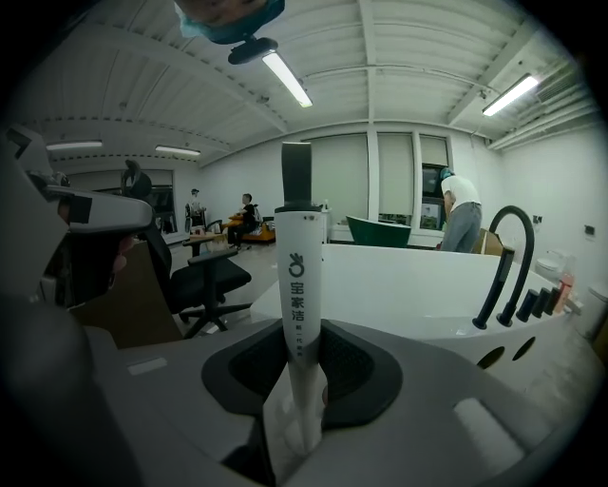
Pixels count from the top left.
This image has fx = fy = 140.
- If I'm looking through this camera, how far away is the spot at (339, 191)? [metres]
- Approximately 2.94 m
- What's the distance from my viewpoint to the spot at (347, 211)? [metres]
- Approximately 3.00 m
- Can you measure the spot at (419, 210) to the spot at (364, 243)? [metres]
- Approximately 1.37 m
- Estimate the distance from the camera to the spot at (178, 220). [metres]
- Approximately 3.64 m
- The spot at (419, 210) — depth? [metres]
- Approximately 2.36 m
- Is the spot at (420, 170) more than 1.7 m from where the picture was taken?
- Yes
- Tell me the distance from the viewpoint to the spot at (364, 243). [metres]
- Approximately 2.38 m
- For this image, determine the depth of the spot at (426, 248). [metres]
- Approximately 2.45 m
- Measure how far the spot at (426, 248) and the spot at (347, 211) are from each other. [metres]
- Approximately 1.87 m
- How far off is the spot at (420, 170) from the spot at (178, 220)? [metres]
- Approximately 6.46 m
